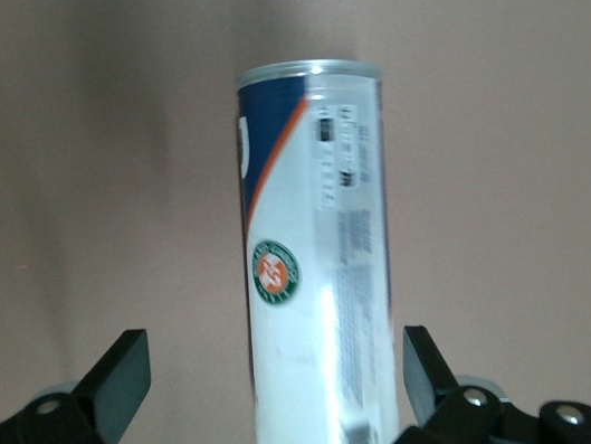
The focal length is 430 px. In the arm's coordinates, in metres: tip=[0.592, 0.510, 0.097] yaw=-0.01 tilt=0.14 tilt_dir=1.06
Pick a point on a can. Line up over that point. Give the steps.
Can: pixel (315, 264)
Where the gripper would land: (276, 318)
Error right in the image ≈ 0.016 m
Error up in the image ≈ 0.024 m
Image right, in the arm's axes = (cos(yaw), sin(yaw)) = (cos(-0.01), sin(-0.01)) = (1.000, -0.010)
Image up, in the arm's axes = (-sin(yaw), cos(yaw)) = (0.010, 1.000)
Move = error right × image right + error up × image up = 0.016 × (1.000, -0.010) + 0.024 × (0.010, 1.000) = (0.016, 0.024) m
New position = tip + move = (0.592, 0.510) + (0.016, 0.024) = (0.608, 0.534) m
Distance to move = √(0.016² + 0.024²) = 0.029 m
Lined up to begin with (within 0.02 m)? 0.029 ≥ 0.02, so no
